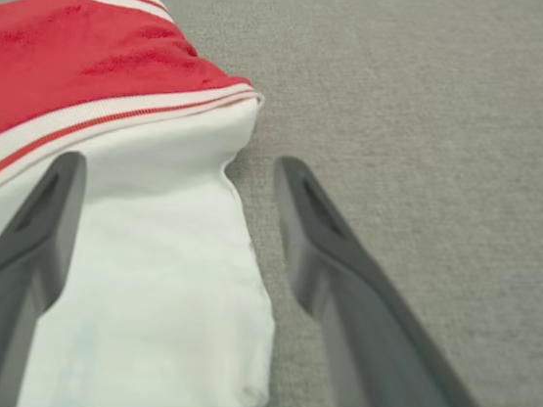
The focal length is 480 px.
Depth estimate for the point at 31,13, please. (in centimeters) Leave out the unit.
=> 18.5
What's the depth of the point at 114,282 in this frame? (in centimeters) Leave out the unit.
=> 14.9
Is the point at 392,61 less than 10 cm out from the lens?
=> no
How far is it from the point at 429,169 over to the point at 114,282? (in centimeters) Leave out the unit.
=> 12.8
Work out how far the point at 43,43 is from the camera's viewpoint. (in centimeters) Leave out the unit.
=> 18.1
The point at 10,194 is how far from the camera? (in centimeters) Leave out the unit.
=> 14.4
